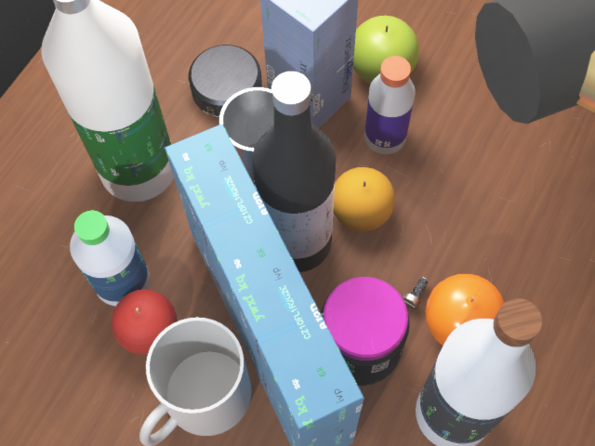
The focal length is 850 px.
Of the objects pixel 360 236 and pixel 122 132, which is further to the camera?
pixel 360 236

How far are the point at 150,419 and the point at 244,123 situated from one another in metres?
0.342

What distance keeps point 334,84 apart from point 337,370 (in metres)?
0.383

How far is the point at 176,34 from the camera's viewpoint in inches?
41.58

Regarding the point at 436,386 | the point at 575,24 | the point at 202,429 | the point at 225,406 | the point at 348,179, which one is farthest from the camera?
the point at 348,179

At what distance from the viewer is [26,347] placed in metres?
0.893

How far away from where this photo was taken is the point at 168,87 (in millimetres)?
1024

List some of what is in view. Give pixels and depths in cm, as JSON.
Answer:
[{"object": "box", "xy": [265, 294], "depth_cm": 70.3}, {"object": "can", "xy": [222, 76], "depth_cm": 98.8}]

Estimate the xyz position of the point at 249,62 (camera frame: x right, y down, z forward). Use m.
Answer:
(-0.056, -0.187, 0.995)

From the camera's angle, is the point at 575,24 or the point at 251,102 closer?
the point at 575,24

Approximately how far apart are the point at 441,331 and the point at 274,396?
0.185 metres

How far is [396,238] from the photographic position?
36.93 inches

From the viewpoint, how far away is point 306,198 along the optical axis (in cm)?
76.1

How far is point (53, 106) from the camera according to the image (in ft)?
3.332

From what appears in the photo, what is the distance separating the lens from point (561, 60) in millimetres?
593

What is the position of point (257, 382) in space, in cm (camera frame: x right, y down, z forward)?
(-4.1, 16.3, 87.4)

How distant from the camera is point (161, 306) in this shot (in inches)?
33.57

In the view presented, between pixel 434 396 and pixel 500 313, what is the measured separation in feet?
0.589
